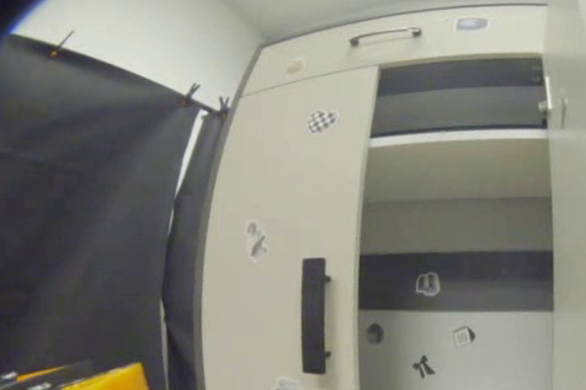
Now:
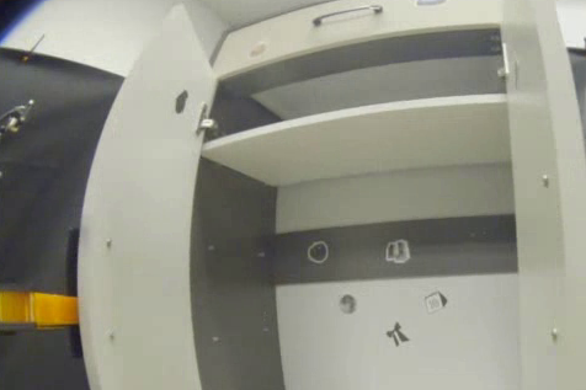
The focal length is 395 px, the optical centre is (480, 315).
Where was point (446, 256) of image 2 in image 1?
[476, 291]
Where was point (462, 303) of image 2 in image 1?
[490, 338]
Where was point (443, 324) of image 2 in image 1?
[470, 359]
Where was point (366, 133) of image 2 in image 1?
[402, 163]
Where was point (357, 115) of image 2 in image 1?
[395, 144]
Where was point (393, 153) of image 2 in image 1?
[428, 183]
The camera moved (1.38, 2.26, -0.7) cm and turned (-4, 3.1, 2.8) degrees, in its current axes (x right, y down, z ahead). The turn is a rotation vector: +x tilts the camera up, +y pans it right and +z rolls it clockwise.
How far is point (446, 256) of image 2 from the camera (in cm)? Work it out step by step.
Same point in image 1: (476, 291)
Lens distortion: too large to triangulate
Depth by eye ≈ 73.9 cm
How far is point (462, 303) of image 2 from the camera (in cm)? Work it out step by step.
Same point in image 1: (490, 338)
Lens distortion: small
Corrected for the turn = (490, 338) rotated by (4, -3.1, -2.8) degrees = (469, 310)
Parallax in x = 469 - 462 = 7 px, too small to triangulate
Depth by eye ≈ 74.7 cm
